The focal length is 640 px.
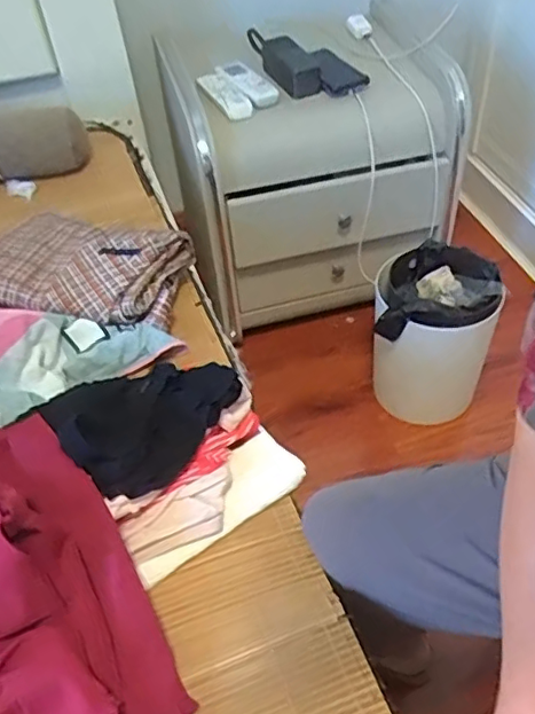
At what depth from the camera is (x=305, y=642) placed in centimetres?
52.5

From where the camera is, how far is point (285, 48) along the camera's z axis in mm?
1214

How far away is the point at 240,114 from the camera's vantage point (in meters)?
1.134

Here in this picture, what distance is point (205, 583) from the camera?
0.580 metres

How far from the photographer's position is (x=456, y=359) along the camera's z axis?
1122mm

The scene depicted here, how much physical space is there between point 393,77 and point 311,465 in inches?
28.17

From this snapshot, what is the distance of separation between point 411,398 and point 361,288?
12.11 inches

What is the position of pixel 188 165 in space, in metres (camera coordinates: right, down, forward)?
(-0.171, -0.415, 1.480)

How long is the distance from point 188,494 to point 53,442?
0.425ft

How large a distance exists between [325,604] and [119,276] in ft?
1.502

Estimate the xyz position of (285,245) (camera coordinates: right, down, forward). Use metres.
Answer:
(0.034, -0.197, 1.190)

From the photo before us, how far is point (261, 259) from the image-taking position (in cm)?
119.9

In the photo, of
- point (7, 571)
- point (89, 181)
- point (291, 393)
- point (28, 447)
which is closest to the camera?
point (7, 571)

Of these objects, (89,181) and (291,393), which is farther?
(291,393)

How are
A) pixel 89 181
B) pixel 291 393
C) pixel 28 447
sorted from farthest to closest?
pixel 291 393 → pixel 89 181 → pixel 28 447

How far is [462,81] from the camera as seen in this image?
3.848 feet

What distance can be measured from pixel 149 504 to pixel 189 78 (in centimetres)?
113.0

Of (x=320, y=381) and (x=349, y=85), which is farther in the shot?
(x=320, y=381)

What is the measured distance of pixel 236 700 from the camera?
0.499 metres

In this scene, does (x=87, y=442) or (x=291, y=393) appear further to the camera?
(x=291, y=393)

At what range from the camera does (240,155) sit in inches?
43.89

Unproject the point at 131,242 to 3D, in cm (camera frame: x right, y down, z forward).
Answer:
(-17.0, -14.1, 83.8)

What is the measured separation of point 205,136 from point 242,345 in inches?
16.91
